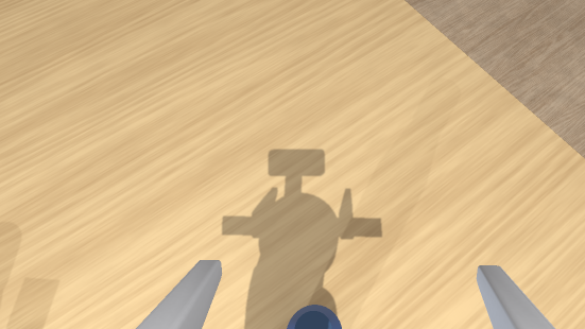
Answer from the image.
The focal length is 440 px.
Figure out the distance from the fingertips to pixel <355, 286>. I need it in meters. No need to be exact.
Around 0.39 meters to pixel <355, 286>.
